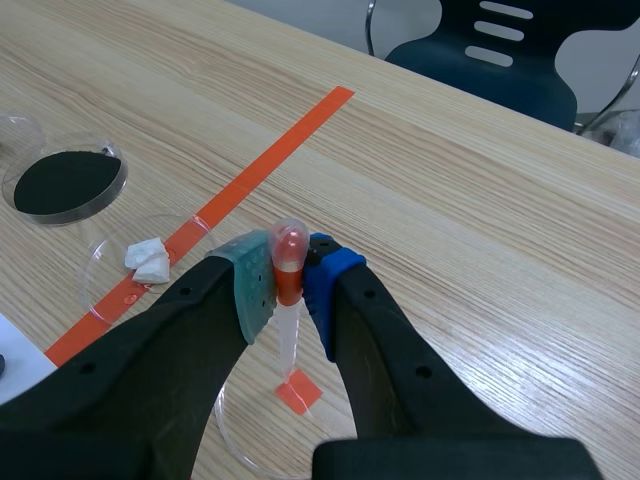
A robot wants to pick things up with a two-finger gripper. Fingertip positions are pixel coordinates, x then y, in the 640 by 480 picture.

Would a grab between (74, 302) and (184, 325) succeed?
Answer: No

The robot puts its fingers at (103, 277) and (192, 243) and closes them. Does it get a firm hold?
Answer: Yes

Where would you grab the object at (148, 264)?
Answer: [[118, 288], [184, 244]]

